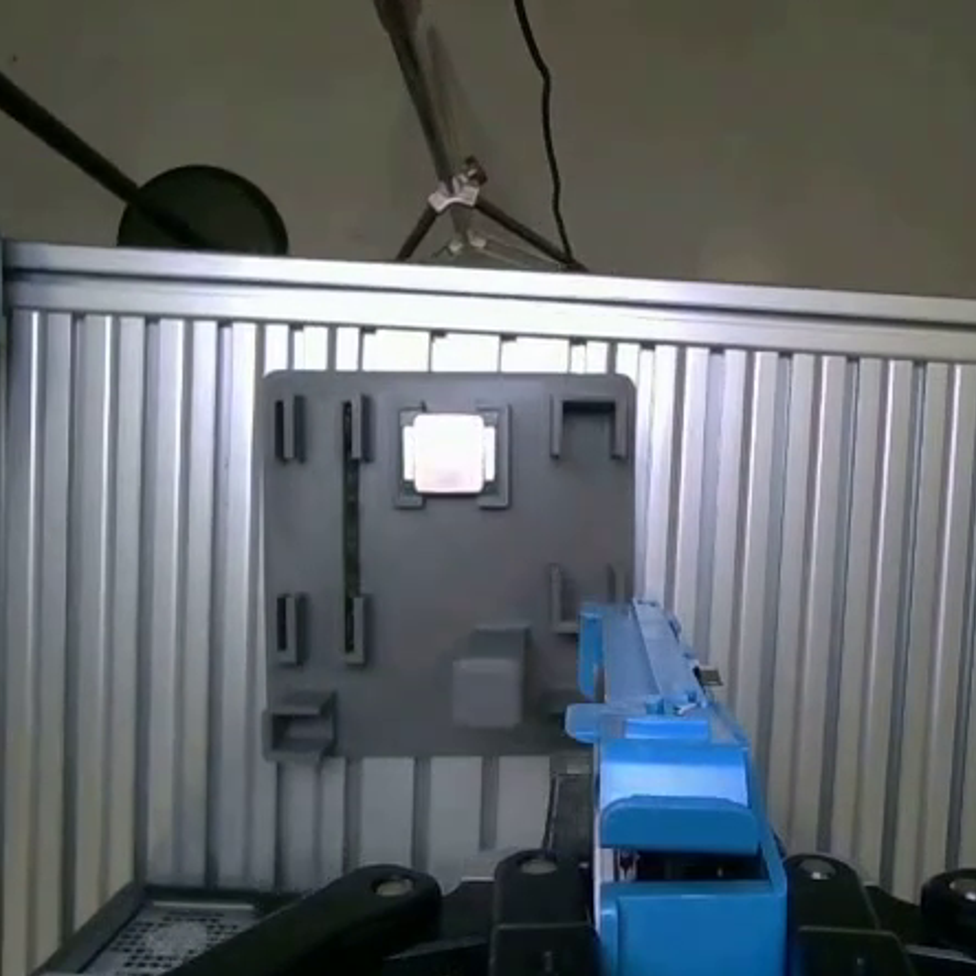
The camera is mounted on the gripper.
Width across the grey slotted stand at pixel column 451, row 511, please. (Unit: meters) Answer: 0.203
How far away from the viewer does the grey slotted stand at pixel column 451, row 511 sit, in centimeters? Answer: 48.3
